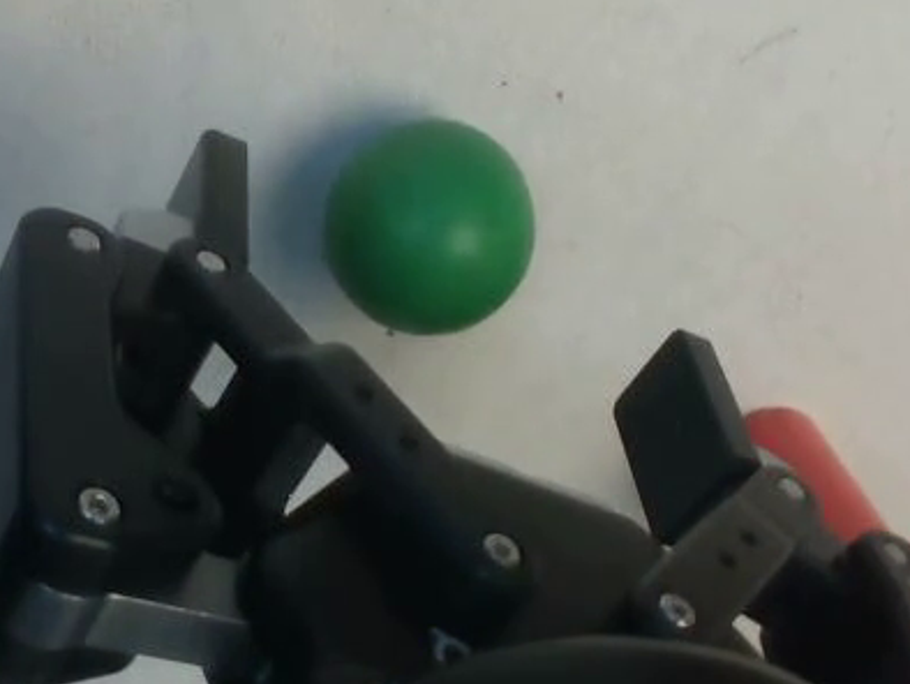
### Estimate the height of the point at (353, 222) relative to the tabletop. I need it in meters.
0.031 m.

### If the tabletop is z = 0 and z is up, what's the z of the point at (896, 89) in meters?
0.000 m.

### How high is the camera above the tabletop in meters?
0.280 m.

